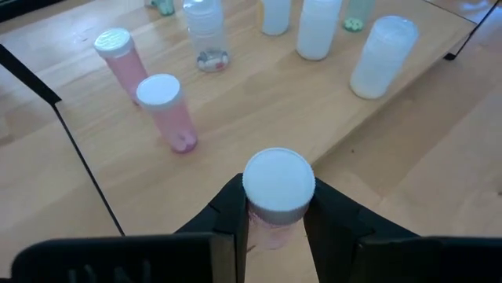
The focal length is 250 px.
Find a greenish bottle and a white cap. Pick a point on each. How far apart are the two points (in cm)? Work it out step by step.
Greenish bottle: at (356, 15), depth ≈ 27.4 cm
White cap: at (278, 178), depth ≈ 9.3 cm
Gap across the image ≈ 18.4 cm
Depth gap = 27.4 − 9.3 = 18.1 cm
Total distance = √(gap across the image² + depth gap²) = √(18.4² + 18.1²) = 25.8 cm
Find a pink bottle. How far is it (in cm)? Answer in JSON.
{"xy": [161, 101], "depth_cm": 15.3}
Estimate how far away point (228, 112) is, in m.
0.227
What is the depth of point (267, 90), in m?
0.240
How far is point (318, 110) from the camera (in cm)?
22.7
